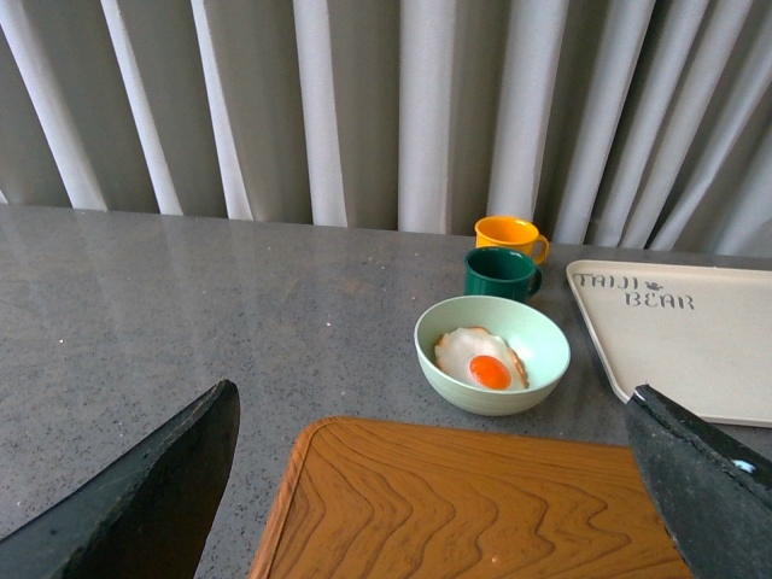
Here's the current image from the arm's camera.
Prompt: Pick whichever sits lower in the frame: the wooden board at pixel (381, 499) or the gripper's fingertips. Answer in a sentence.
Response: The wooden board at pixel (381, 499) is lower in the frame.

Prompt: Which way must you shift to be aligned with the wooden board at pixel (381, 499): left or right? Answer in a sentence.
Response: From the hand's current position, the wooden board at pixel (381, 499) is to the left.

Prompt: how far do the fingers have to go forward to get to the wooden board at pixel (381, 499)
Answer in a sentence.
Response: Counting only the direction the gripper points, the wooden board at pixel (381, 499) is ahead of the jaw tips by 5.2 inches.

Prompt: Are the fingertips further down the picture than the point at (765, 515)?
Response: No.

